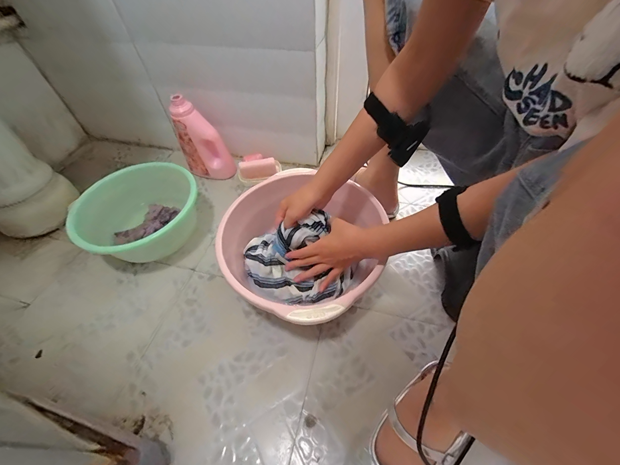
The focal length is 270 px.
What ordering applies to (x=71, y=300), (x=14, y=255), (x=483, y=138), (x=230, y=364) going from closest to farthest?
(x=483, y=138), (x=230, y=364), (x=71, y=300), (x=14, y=255)

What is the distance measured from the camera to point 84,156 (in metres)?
0.940

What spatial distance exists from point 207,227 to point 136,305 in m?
0.225

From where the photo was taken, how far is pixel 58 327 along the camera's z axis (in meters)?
0.538

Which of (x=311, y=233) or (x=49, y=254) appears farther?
(x=49, y=254)

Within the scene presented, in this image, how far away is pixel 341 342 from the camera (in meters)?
0.474

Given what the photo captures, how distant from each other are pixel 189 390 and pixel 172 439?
0.211ft

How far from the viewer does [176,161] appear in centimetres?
89.4

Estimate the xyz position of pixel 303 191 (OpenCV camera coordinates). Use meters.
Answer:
(-0.010, -0.069, 0.453)

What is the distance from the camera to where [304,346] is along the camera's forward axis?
47.0 cm

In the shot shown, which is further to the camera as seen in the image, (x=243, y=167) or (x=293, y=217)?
(x=243, y=167)

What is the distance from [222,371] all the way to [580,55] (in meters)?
0.545

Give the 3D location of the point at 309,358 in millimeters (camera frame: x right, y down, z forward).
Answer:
(0, 218, 458)

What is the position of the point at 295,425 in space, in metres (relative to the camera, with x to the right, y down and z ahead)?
(-0.022, 0.292, 0.403)

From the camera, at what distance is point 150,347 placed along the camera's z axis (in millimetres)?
489

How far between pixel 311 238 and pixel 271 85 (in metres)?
0.533

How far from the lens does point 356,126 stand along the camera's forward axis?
1.311 feet

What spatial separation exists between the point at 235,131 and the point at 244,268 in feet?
1.460

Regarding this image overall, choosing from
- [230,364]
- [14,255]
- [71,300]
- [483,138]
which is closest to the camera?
[483,138]

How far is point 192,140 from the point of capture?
701 millimetres

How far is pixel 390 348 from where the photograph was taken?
47.1 centimetres

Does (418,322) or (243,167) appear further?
(243,167)

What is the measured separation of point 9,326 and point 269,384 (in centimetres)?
55.2
